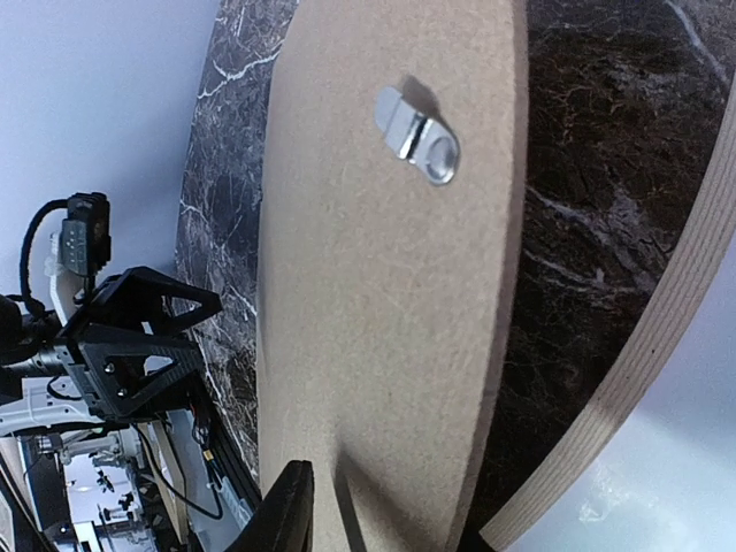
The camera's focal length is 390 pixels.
Question: distance pixel (37, 234) and pixel (626, 527)
[A] 73.5 cm [B] 48.2 cm
Answer: A

Question: Is pixel (538, 259) at a shallower depth than pixel (183, 324)?
[A] Yes [B] No
Answer: A

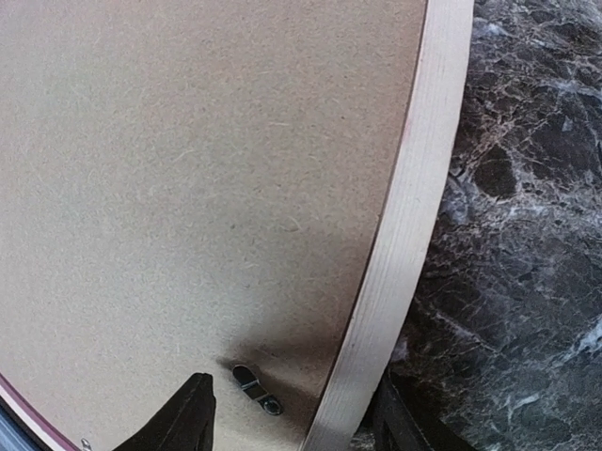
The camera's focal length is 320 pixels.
Question: distance pixel (278, 272) and pixel (39, 40)
[A] 21.1 cm [B] 12.3 cm
Answer: A

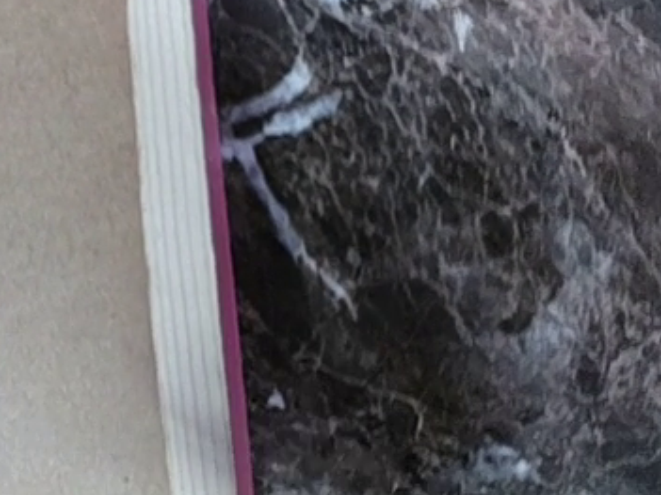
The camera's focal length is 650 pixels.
Question: distance pixel (356, 132) and pixel (66, 448)
[A] 40.3 cm [B] 19.8 cm [C] 81.7 cm [D] 9.8 cm
Answer: D

